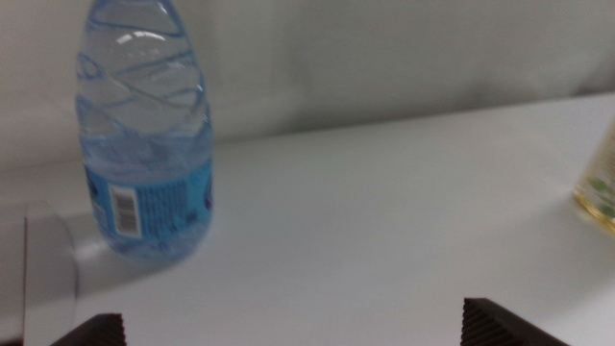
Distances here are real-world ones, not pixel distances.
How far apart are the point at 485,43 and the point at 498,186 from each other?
17.0 cm

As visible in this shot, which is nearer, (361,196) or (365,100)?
(361,196)

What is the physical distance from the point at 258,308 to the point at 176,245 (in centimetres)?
6.1

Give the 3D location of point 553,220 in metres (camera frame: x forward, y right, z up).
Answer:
(0.314, 0.173, -0.033)

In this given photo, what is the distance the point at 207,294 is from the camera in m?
0.231

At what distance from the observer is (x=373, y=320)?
0.232m

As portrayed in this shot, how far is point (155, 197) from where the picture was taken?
0.784ft

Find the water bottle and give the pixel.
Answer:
(145, 135)

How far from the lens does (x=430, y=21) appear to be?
385 millimetres

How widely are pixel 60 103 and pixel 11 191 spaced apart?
63mm

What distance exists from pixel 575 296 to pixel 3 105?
365 millimetres

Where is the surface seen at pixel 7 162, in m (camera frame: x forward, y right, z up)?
(0.286, -0.200, 0.008)

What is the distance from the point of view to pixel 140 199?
9.35 inches

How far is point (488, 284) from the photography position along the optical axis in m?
0.260

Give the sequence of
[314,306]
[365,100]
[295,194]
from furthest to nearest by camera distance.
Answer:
[365,100]
[295,194]
[314,306]

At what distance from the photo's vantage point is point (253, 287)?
0.781 ft

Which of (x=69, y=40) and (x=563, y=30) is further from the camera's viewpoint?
(x=563, y=30)

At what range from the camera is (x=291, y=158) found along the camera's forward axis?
13.41 inches
